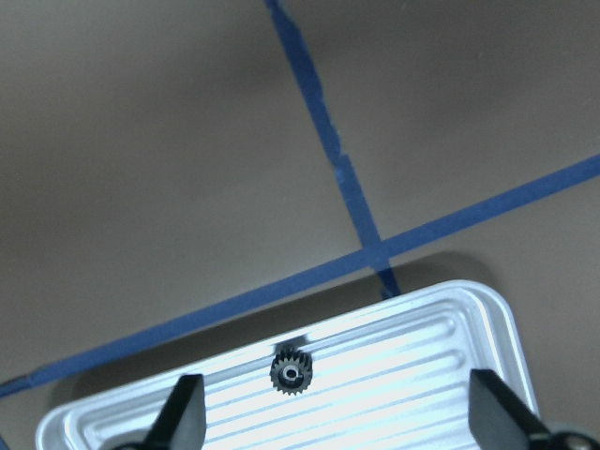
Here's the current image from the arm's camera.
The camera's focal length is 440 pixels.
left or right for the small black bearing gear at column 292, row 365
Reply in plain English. To grasp the small black bearing gear at column 292, row 365, the jaws have to slide left.
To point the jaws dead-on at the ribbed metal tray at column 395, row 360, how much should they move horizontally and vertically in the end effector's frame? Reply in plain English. In the end effector's frame, pointing the fingers straight at the ribbed metal tray at column 395, row 360 calls for a shift of 3.7 cm to the right and 2.1 cm down.
